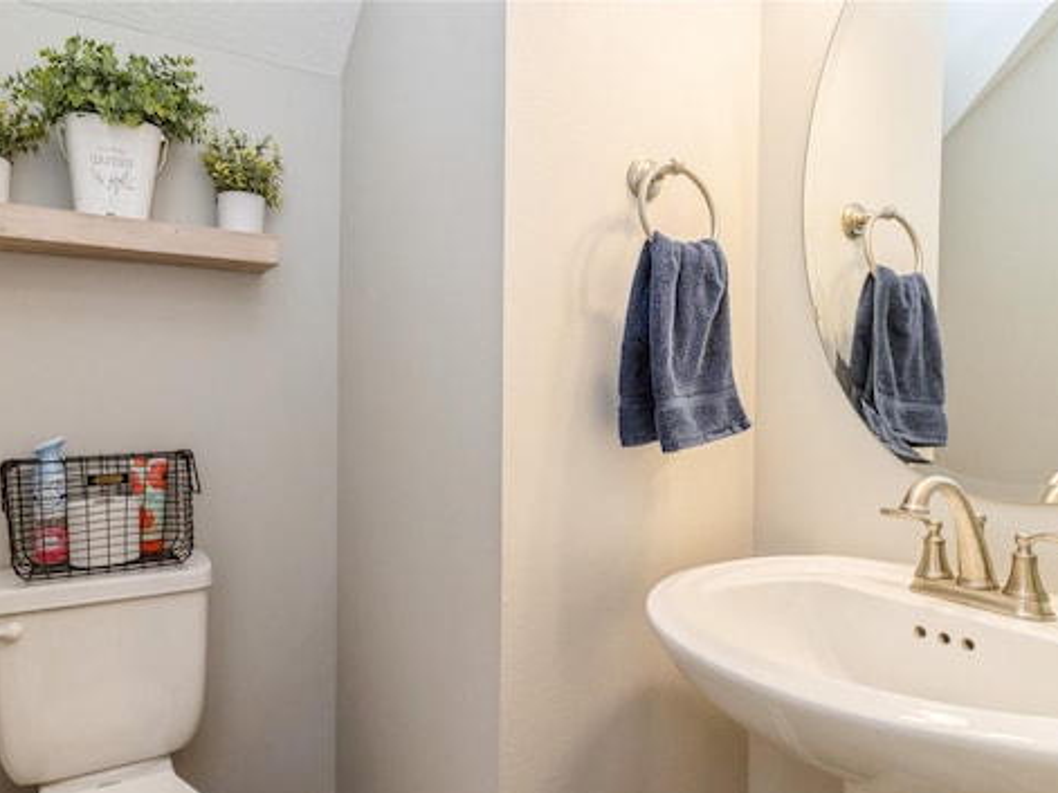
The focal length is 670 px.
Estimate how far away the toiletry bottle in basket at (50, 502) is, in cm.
130.4
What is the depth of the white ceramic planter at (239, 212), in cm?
147.1
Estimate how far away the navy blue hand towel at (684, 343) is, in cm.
100.7
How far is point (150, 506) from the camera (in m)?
1.410
